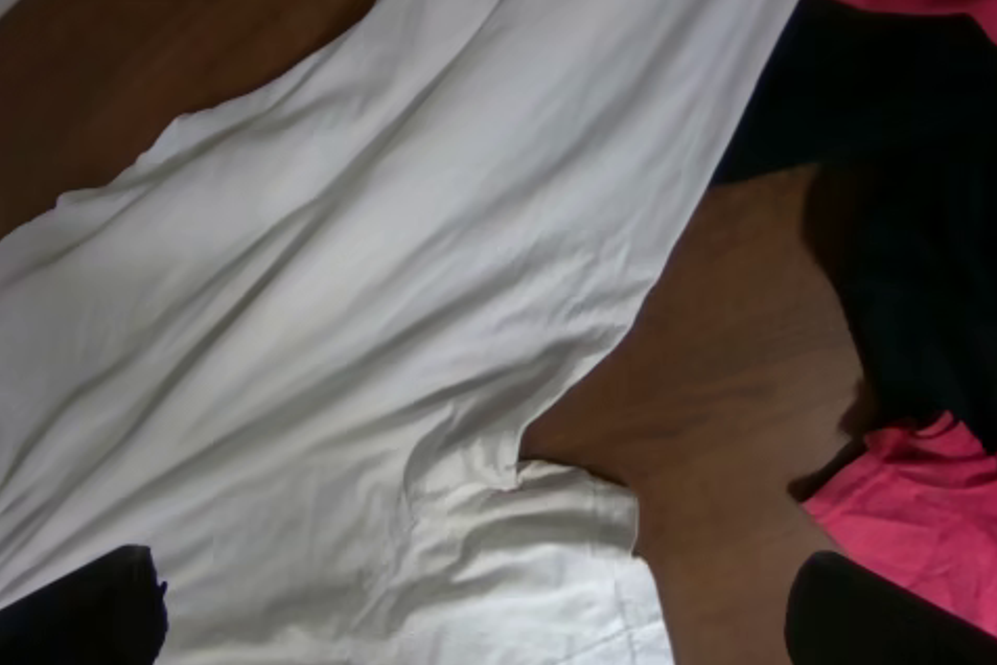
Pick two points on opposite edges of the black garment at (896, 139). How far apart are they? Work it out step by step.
True size ≈ 15.6 cm
Edges: (862, 360), (916, 17)
Size in the image = √((916 − 862)² + (360 − 17)²) = 347 px
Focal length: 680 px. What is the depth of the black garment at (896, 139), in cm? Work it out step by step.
Depth = focal length × true size ÷ size in the image = 680 × 15.6 ÷ 347 = 30.6 cm
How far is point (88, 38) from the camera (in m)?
0.42
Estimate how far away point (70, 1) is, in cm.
41.8
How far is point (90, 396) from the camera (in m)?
0.46
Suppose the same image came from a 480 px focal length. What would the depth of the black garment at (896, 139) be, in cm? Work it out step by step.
Depth = focal length × true size ÷ size in the image = 480 × 15.6 ÷ 347 = 21.6 cm
